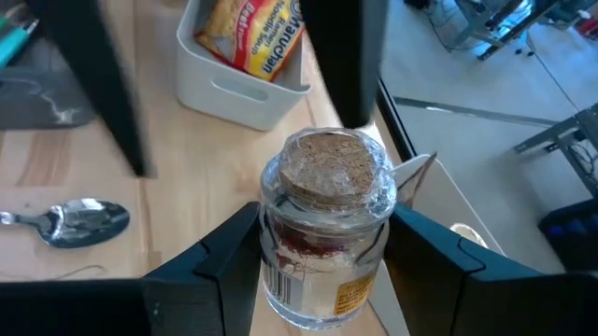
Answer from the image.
Depth aside, aligning with the dark-handled metal spoon at x=84, y=222 needs a move of 17.1 cm left and 6.4 cm down.
In the gripper frame, the vertical correction needed to align with the cork stopper at x=327, y=171 is 2.6 cm up.
Measured along the approach axis, the fingertips are short of the dark-handled metal spoon at x=84, y=222 by 10.1 cm.
